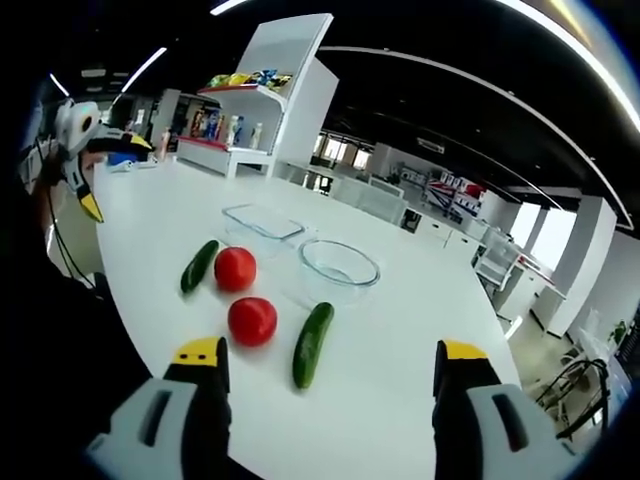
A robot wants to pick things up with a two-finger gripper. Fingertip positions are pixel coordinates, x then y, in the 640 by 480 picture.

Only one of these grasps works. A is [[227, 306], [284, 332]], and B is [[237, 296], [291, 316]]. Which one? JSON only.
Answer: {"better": "A", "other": "slips"}

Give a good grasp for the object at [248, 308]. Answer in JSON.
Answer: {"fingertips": [[220, 323], [283, 322]]}

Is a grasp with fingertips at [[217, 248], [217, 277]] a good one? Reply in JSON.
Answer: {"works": false, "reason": "slips"}

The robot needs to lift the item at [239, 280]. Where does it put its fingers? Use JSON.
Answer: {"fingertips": [[211, 269], [258, 266]]}

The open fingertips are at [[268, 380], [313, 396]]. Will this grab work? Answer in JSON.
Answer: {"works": false, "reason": "slips"}

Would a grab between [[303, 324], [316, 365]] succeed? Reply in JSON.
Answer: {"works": false, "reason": "too_narrow"}

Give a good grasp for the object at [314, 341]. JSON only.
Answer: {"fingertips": [[291, 335], [328, 349]]}

